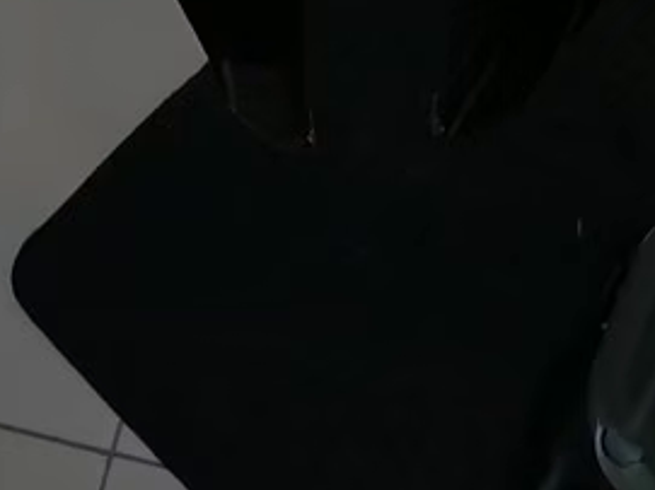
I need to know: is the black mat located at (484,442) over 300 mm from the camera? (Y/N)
Y

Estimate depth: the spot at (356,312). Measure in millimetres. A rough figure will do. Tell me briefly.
The depth is 584 mm.

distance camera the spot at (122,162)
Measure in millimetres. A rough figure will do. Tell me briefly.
615 mm from the camera.

